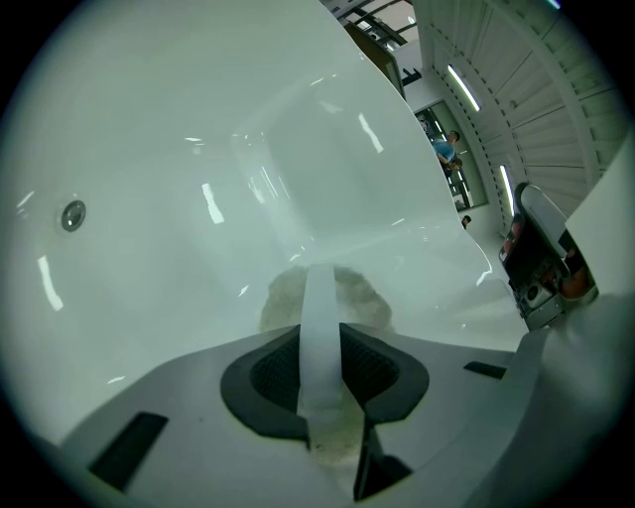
> Depth of point (295,150) from the viewer? A rough figure will do. Reply in plain English.
Its depth is about 16 inches.
> How far does point (347,134) lie from the point of view of this shot? A rough figure will do. Reply in plain English.
14 inches, roughly.
> I want to know how far point (311,133) is from the camera. A rough figure will do. Reply in plain English.
It's 15 inches away.
> Find out if point (332,254) is farther than 8 inches from the camera
Yep.
> What distance separates point (295,150) from point (348,137)? A rough figure will do. Reply in plain English.
They're about 6 inches apart.
> I want to know how far point (348,137) is from the camera. A rough figure will do. Reply in plain English.
Close to 14 inches.
> I'd like the distance from the camera to point (243,132). A rough figure will do. Reply in plain English.
14 inches from the camera.
